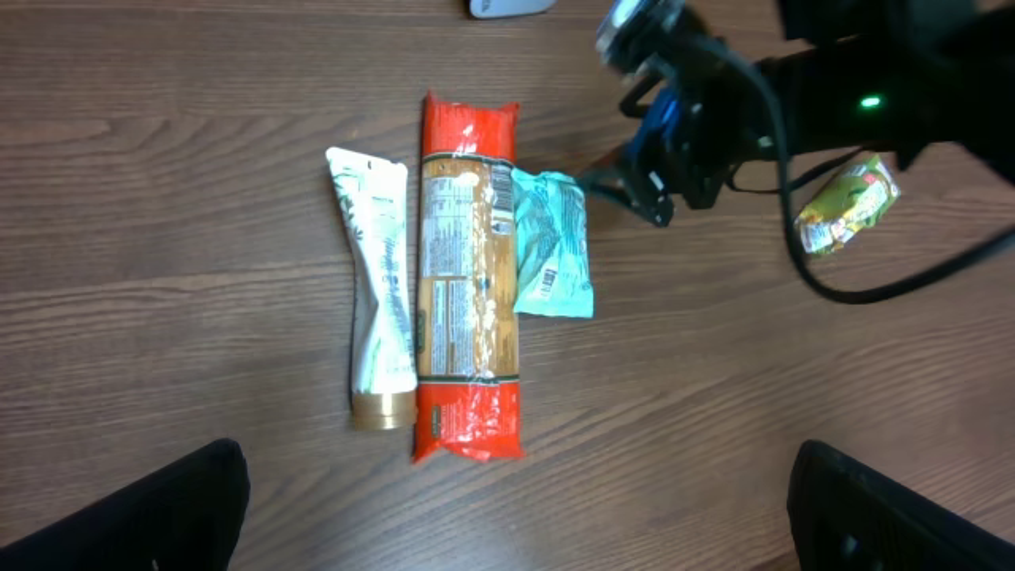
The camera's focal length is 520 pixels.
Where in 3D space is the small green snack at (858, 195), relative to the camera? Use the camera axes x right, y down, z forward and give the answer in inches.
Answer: [14.5, -3.8, 21.2]
